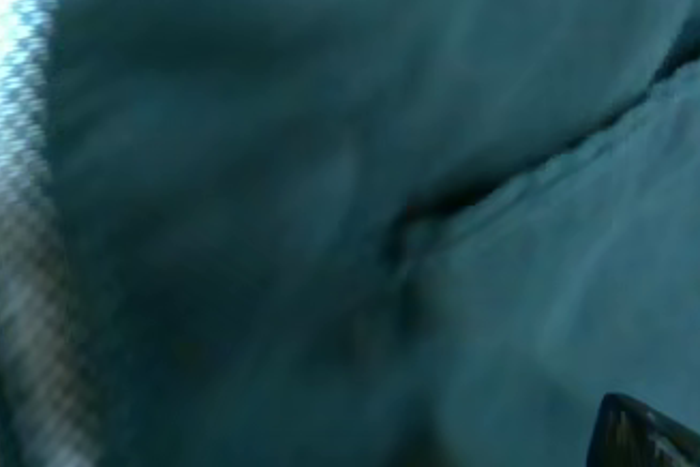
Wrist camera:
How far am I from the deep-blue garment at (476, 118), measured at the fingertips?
9.1 cm.
